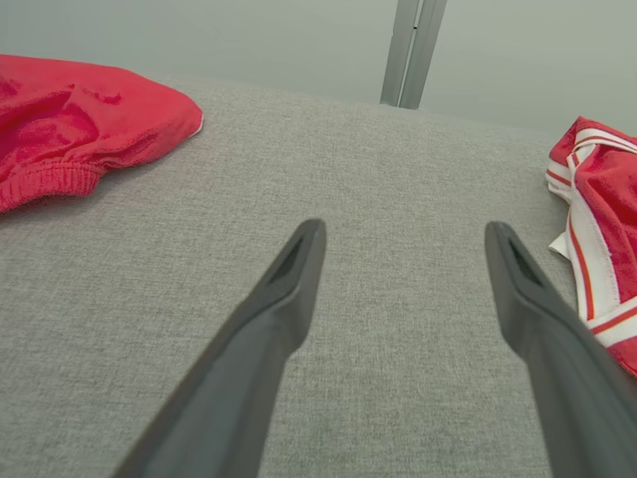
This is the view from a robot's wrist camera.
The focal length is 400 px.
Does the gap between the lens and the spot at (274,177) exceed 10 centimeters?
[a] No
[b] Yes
[b]
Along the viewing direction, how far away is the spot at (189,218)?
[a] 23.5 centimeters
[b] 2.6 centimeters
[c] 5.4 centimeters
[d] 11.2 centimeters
[a]
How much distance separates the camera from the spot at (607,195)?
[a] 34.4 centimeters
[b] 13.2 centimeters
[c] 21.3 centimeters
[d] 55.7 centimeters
[c]
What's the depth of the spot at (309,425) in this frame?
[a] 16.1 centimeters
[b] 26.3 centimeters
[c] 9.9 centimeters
[a]
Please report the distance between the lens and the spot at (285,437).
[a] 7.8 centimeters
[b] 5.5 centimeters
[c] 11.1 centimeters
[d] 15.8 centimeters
[d]
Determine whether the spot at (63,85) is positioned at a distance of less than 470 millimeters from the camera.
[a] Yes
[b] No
[a]
